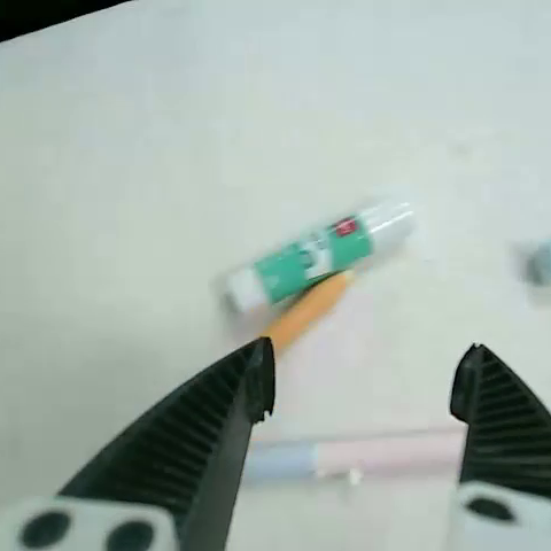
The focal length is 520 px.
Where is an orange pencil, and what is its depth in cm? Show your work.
Position in the image: (305, 311)
Edge pixels: (300, 298), (319, 320)
Apparent size = √((319 − 300)² + (320 − 298)²) = 29 px
Actual size ≈ 1.3 cm
Distance = focal length × actual size ÷ apparent size = 520 × 1.3 ÷ 29 = 23.3 cm
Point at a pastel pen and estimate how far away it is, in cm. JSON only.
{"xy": [357, 456], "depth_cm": 21.5}
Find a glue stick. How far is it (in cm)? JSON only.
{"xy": [317, 258], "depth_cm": 22.7}
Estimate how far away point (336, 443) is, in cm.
21.7
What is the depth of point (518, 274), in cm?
23.8
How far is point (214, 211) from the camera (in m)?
0.25
